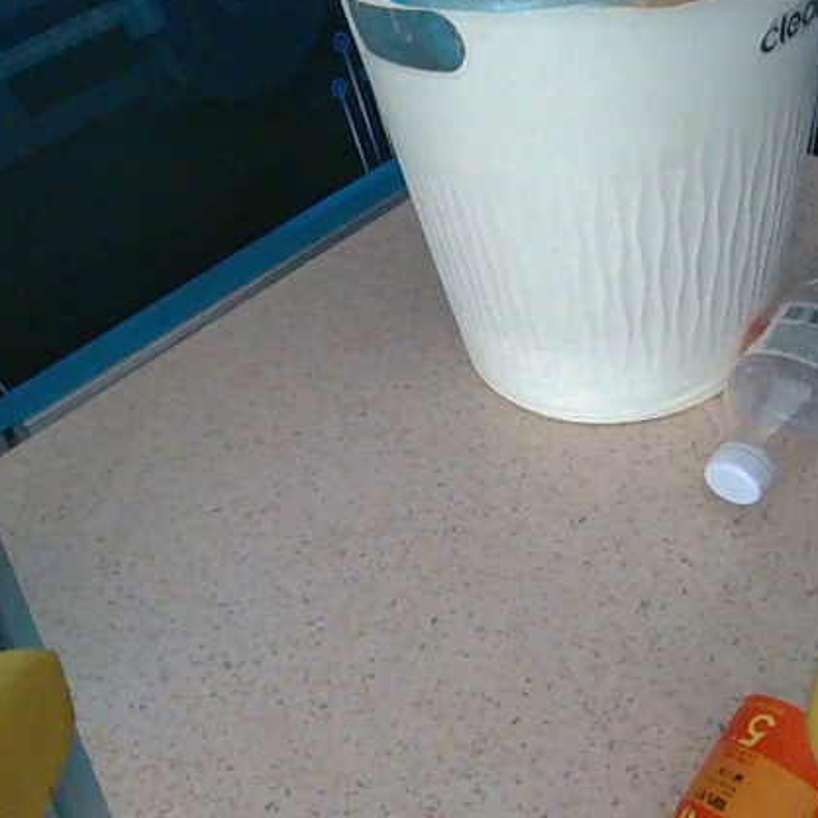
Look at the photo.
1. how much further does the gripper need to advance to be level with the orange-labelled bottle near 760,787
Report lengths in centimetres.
12.2 centimetres.
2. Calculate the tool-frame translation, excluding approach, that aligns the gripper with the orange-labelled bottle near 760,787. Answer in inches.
Right by 4.8 inches / down by 7.1 inches.
